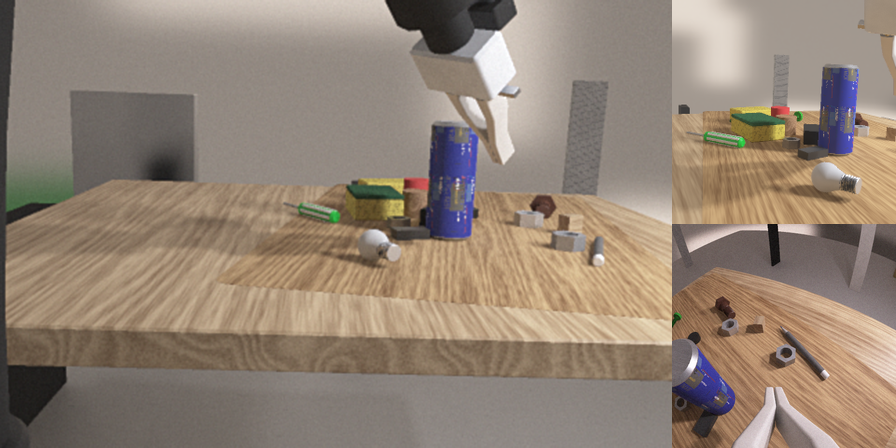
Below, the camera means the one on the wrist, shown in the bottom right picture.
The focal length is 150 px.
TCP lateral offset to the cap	154 millimeters to the left.
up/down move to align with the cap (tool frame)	35 millimeters up.
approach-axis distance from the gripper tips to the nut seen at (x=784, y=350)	143 millimeters.
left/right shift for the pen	67 millimeters to the right.
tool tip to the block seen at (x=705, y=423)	142 millimeters.
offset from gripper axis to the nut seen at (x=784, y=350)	29 millimeters to the right; 16 millimeters up.
